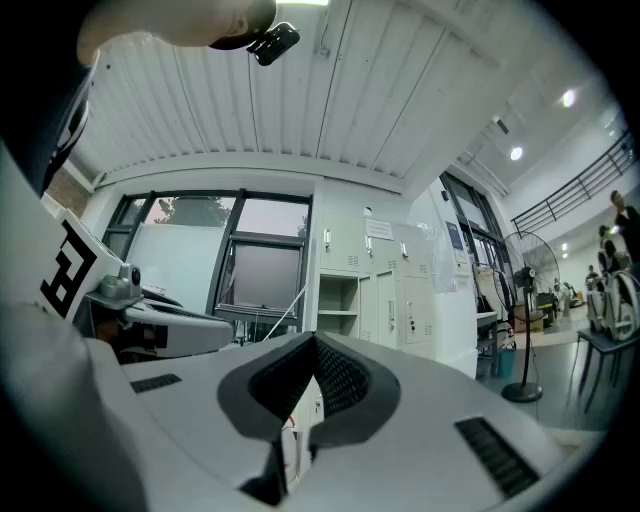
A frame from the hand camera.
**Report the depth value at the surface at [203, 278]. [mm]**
1419

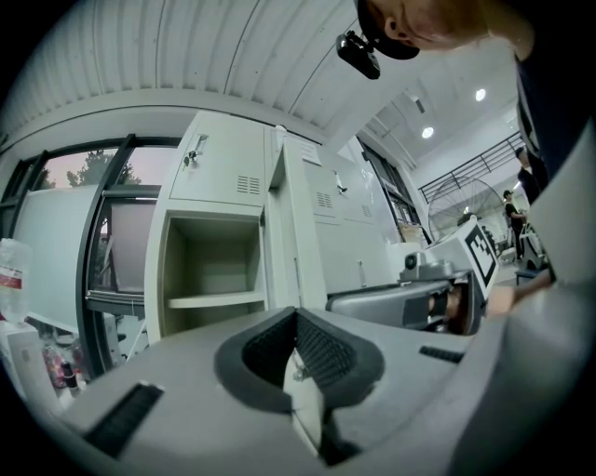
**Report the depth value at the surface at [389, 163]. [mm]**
4358

